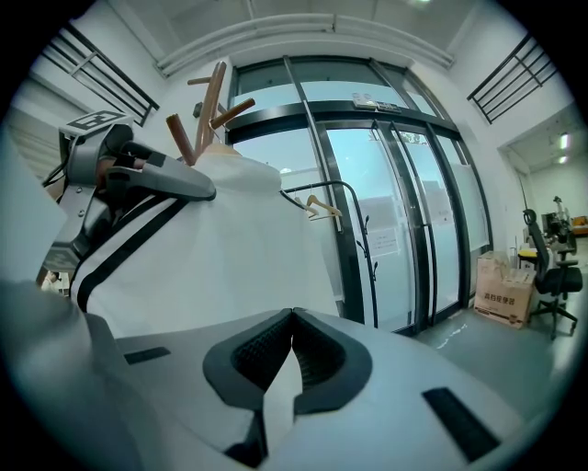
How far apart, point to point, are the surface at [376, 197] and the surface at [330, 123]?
91.4 centimeters.
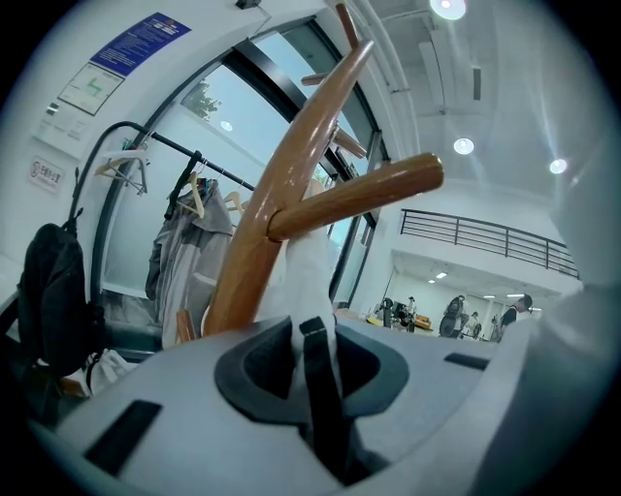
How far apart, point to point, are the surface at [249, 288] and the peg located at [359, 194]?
7.9 centimeters.
